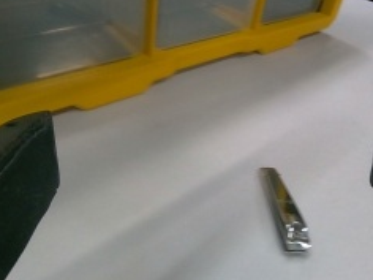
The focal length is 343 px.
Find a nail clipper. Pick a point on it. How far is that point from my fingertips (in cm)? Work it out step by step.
Where the fingertips would meet: at (211, 122), depth: about 11.2 cm
Nail clipper: at (286, 207), depth: about 17.9 cm
Forward = object depth - fingertip depth = 17.9 - 11.2 = 6.7 cm
Right of the fingertips: about 4.6 cm
Down from the fingertips: about 4.9 cm
Total distance = sqrt(forward^2 + right^2 + down^2) = sqrt(6.7^2 + 4.6^2 + 4.9^2) = 9.5 cm
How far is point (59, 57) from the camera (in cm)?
22.3
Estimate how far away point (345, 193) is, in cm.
20.2
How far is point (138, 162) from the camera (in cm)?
20.4
